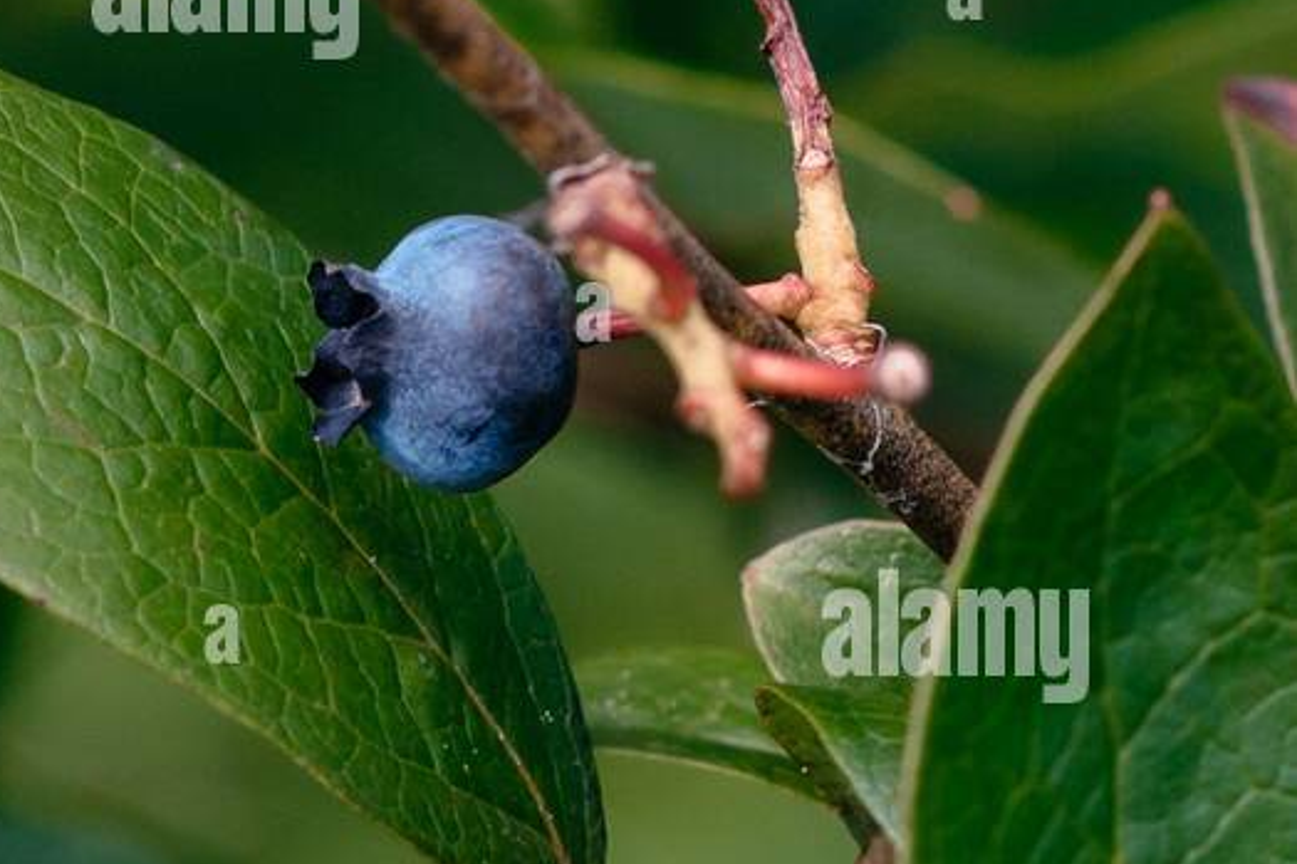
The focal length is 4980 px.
> Please work out how wide the blueberry near (446, 350) is. Use millimetres.
12 mm
> Depth reading at the blueberry near (446, 350)?
(A) 224 mm
(B) 352 mm
A
> Calculate the distance from the green leaf near (120, 424) to the blueberry near (446, 350). Use millimetres.
17 mm
> What's the distance to the green leaf near (120, 424) from the camera position?
(A) 482 mm
(B) 232 mm
B
